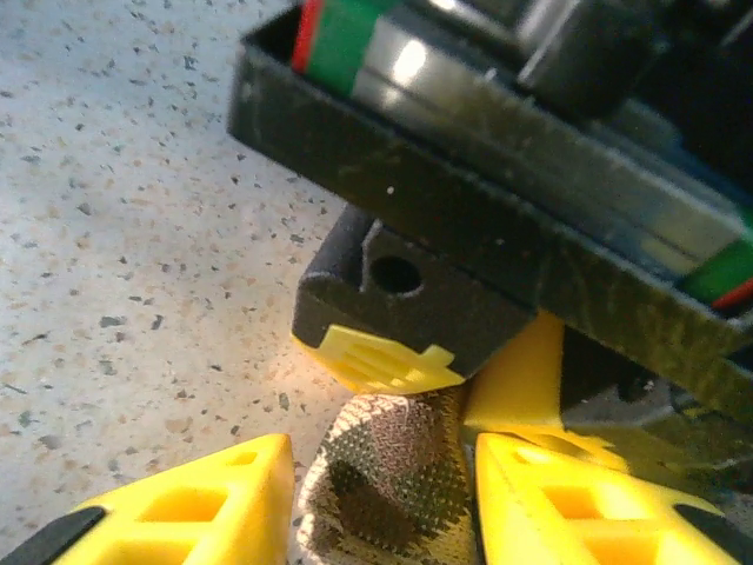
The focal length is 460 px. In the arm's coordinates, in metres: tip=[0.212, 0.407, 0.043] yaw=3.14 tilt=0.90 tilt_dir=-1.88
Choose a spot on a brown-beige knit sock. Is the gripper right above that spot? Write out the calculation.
Brown-beige knit sock: at (385, 494)
Where the gripper would land: (385, 458)
Gap right in the image ≈ -0.002 m
Gap up in the image ≈ -0.007 m
Image right, in the arm's axes = (cos(yaw), sin(yaw)) = (cos(3.14), sin(3.14)) = (-1.000, 0.002)
Image up, in the arm's axes = (-sin(yaw), cos(yaw)) = (-0.002, -1.000)
Move = gap right × image right + gap up × image up = -0.002 × (-1.000, 0.002) + (-0.007) × (-0.002, -1.000) = (0.002, 0.007) m
New position = tip + move = (0.212, 0.407) + (0.002, 0.007) = (0.214, 0.414) m
Length of the move = √(0.002² + 0.007²) = 0.007 m
Lined up (within 0.02 m)? 0.007 < 0.02, so yes
